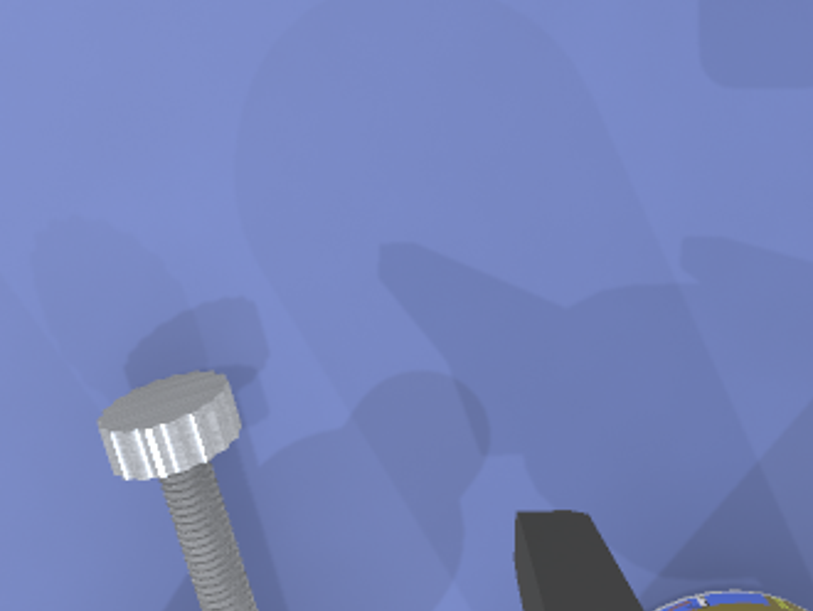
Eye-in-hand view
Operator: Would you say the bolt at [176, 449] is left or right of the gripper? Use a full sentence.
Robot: From the hand's current position, the bolt at [176, 449] is to the left.
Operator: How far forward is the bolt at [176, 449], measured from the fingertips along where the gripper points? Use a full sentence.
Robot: The along-axis distance from the fingertips to the bolt at [176, 449] works out to 11.8 cm.
